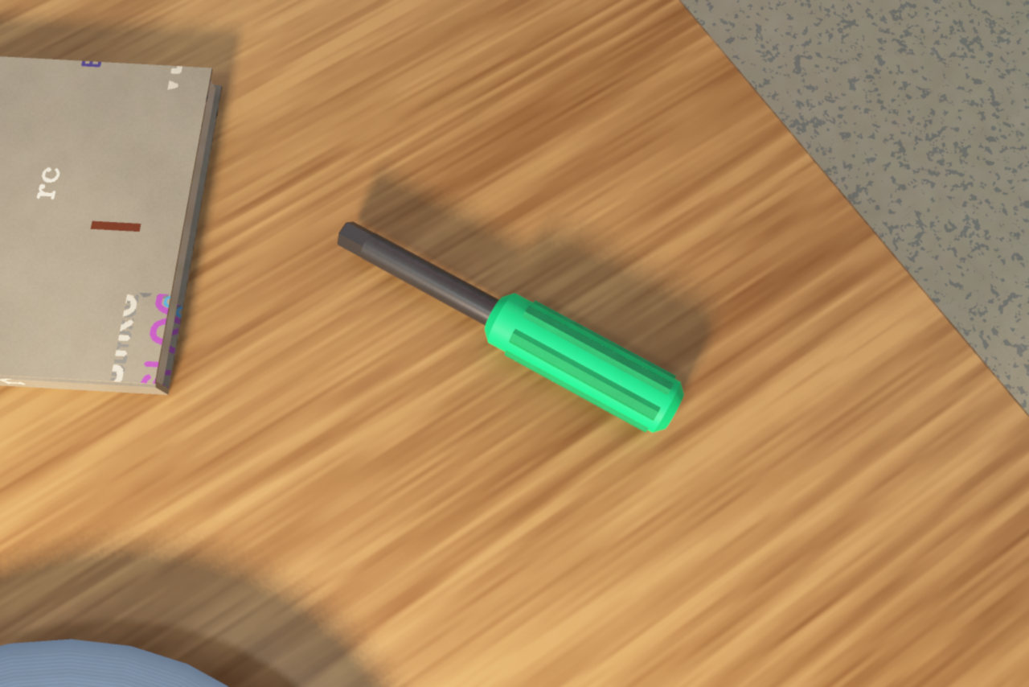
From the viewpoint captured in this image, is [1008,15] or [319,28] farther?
[1008,15]

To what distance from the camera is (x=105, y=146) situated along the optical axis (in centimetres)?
29.6

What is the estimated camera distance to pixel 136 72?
0.999 feet

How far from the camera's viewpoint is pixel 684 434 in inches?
11.07

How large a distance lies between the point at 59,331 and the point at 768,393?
23.8cm

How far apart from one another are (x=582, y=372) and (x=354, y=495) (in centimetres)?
8.5

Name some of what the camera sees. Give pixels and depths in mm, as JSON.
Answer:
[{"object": "screwdriver", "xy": [538, 337], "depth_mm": 270}]

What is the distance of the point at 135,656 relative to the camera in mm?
242

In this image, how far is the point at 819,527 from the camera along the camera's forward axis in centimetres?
27.3

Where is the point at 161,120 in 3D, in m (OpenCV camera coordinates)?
(-0.126, -0.080, 0.299)

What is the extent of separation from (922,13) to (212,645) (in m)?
1.20

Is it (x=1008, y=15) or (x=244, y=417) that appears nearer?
(x=244, y=417)

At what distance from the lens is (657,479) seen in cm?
27.7

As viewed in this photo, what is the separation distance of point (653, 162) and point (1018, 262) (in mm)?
913

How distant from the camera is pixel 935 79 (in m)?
1.10

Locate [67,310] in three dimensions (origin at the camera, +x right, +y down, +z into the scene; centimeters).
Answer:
(-14.9, -1.1, 27.9)

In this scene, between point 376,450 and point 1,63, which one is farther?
point 1,63

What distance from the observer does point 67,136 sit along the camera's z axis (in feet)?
0.97
